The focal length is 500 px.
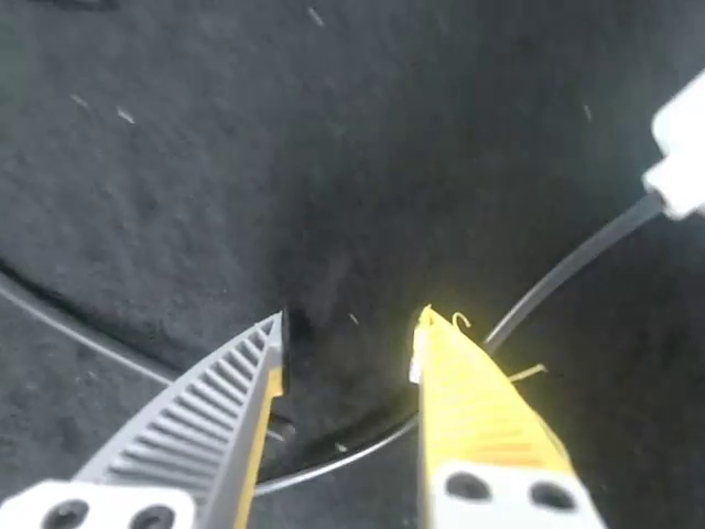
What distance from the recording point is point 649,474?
137 mm

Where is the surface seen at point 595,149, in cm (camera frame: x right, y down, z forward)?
(5.8, -2.4, 11.4)

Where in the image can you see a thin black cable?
[551, 281]

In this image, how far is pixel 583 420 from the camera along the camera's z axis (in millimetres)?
132

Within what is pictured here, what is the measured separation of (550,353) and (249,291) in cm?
7.7

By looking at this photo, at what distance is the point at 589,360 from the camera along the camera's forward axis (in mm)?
128

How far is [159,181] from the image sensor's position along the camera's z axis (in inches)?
4.39

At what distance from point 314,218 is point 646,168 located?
7.7cm

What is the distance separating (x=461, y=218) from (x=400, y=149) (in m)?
0.02

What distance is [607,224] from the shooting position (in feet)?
0.39

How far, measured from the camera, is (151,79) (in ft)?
0.35

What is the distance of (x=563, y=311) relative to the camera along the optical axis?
0.12 meters

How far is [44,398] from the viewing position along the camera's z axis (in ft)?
0.40

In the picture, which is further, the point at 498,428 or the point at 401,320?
the point at 401,320

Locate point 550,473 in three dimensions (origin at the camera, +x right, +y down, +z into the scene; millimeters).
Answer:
(30, 31, 72)

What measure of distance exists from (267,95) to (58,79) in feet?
0.14

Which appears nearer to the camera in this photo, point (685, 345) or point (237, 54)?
point (237, 54)
